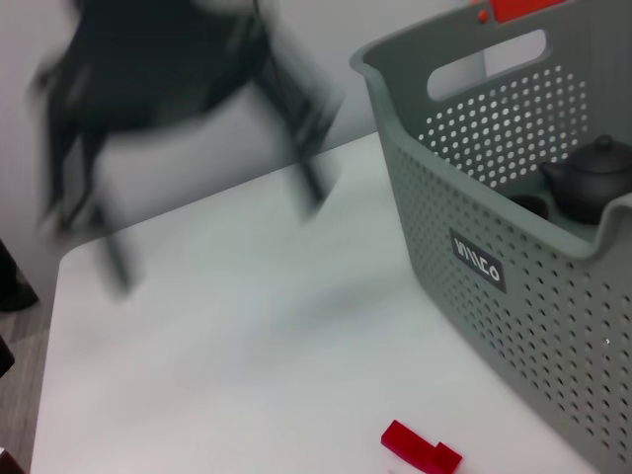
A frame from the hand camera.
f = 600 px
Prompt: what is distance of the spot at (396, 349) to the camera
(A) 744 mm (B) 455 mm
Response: (B) 455 mm

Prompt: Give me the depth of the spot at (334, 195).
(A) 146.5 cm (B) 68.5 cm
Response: (B) 68.5 cm

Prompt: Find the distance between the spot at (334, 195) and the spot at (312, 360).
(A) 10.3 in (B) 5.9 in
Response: (A) 10.3 in

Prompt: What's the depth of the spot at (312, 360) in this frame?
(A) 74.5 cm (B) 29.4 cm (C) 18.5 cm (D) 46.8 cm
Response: (D) 46.8 cm

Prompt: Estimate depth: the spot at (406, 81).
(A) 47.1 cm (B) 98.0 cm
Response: (A) 47.1 cm

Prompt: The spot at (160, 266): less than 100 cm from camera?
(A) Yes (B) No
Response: (A) Yes

